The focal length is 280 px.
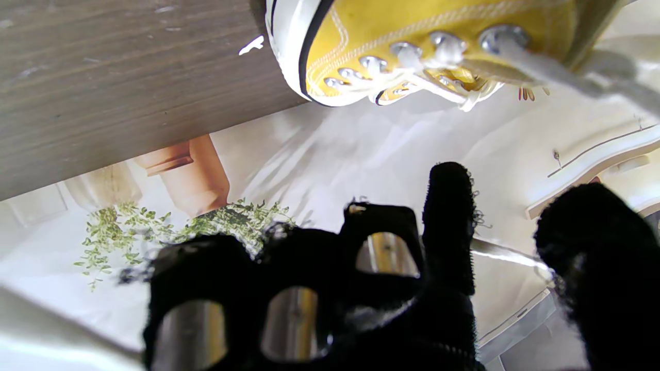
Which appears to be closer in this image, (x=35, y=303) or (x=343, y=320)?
(x=343, y=320)

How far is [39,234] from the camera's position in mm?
345

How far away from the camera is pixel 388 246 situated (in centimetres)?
8.0

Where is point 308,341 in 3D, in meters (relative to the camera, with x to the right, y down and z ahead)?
(-0.005, 0.039, 0.072)

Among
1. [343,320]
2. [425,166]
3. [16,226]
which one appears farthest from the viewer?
[425,166]

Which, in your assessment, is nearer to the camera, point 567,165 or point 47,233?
point 47,233

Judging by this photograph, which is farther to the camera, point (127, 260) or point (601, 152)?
point (601, 152)

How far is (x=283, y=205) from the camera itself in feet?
1.49

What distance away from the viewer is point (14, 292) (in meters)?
0.34

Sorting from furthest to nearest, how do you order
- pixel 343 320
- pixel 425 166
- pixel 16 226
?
1. pixel 425 166
2. pixel 16 226
3. pixel 343 320

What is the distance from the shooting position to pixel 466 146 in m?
0.54

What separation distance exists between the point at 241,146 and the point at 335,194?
16.9 centimetres

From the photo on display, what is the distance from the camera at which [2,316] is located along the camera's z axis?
33.2cm

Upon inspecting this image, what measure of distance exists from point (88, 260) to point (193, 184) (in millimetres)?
162

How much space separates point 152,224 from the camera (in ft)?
1.28

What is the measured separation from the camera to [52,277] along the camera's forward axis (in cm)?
35.5

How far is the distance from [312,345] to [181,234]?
391mm

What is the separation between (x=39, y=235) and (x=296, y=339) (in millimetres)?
446

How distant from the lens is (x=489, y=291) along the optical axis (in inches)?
23.99

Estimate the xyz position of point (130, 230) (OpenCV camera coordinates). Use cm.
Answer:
(-26.7, 5.5, 38.0)

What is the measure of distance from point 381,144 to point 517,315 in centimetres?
52.2

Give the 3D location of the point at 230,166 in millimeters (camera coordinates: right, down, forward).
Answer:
(-145, -36, 422)

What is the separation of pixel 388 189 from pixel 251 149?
0.24 metres
